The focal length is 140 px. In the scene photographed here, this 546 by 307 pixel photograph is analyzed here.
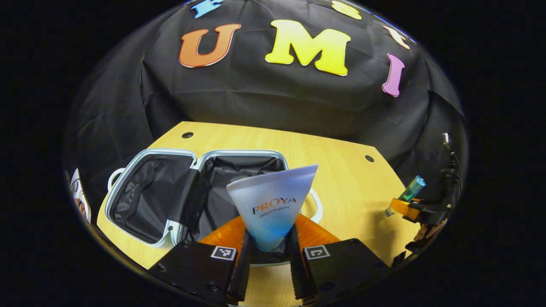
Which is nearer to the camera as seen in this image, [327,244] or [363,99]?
[327,244]

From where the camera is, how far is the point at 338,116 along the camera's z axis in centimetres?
55.1

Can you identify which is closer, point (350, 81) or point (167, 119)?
point (350, 81)

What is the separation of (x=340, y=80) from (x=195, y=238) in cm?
73.0

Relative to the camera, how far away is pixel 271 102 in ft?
1.744

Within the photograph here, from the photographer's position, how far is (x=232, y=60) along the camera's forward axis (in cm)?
41.1

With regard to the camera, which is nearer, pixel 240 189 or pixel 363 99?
pixel 240 189

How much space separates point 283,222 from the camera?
0.297ft

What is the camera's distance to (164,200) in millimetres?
207

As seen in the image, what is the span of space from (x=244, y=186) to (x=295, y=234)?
0.066 meters

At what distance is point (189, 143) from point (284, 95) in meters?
0.442

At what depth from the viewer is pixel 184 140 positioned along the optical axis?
0.474 meters

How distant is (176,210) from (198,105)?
556mm

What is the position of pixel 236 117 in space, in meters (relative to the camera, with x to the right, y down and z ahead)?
(-0.164, -0.206, 0.584)

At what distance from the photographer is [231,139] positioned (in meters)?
0.517

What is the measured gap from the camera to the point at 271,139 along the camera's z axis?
0.545m

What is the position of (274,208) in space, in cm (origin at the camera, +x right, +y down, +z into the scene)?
(0.2, 3.7, 8.1)

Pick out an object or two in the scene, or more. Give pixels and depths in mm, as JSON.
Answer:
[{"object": "open suitcase", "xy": [188, 192], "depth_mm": 226}, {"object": "wooden table", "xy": [341, 170], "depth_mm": 432}]
